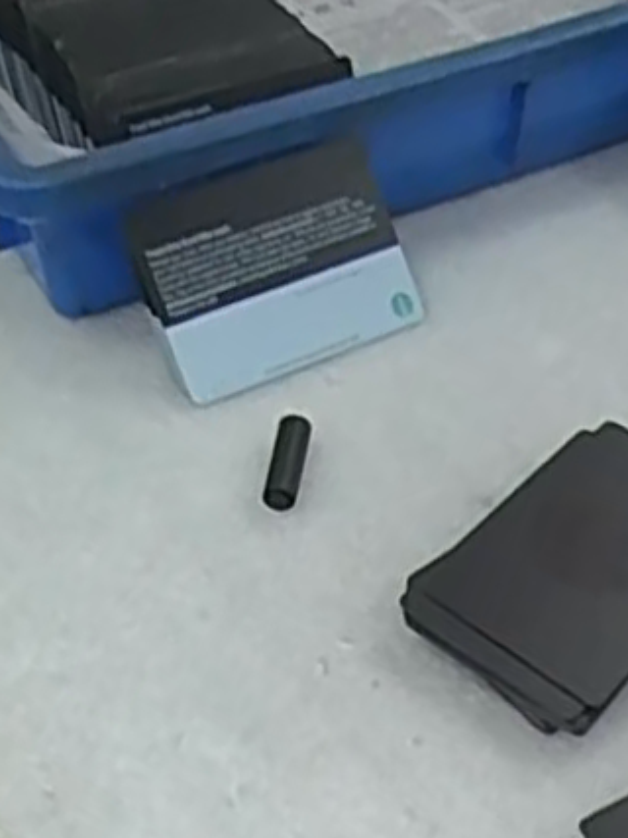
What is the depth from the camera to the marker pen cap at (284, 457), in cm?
35.8
